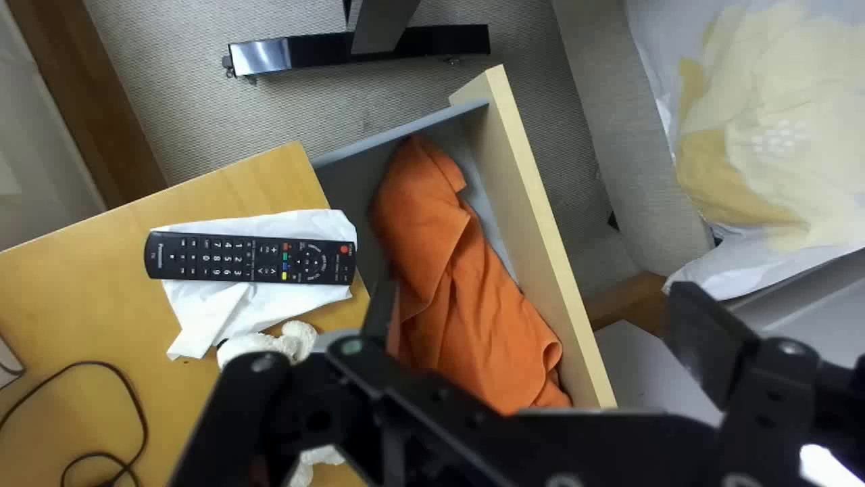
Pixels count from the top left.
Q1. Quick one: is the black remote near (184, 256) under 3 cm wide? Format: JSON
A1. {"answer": false}

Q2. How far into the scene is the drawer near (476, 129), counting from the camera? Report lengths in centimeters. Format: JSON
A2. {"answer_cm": 76.4}

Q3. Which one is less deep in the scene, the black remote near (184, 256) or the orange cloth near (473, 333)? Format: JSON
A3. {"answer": "black remote"}

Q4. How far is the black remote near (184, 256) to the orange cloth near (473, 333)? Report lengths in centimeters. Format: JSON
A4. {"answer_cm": 45.0}

